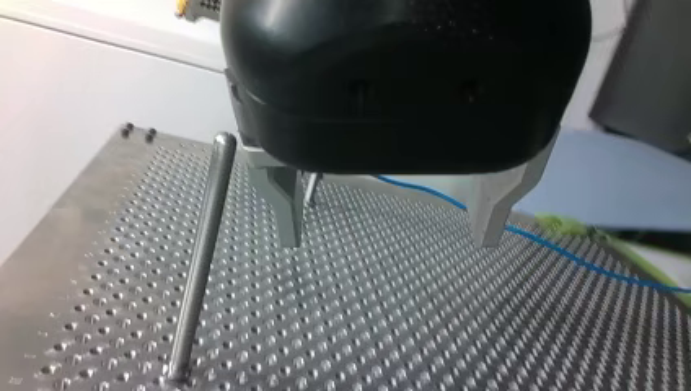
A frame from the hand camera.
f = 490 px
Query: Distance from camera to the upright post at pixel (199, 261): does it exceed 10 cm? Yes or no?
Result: Yes.
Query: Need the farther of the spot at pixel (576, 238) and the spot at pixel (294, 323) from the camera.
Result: The spot at pixel (576, 238).
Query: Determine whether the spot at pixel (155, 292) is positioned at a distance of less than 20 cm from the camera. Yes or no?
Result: No.
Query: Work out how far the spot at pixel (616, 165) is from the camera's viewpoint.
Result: 120.0 cm.
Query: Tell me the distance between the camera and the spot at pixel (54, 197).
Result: 118.1 cm.
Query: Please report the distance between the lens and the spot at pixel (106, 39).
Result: 105.7 cm.
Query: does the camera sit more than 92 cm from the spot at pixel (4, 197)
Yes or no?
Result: Yes.
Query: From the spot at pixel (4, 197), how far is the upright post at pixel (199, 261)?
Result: 114.2 cm.
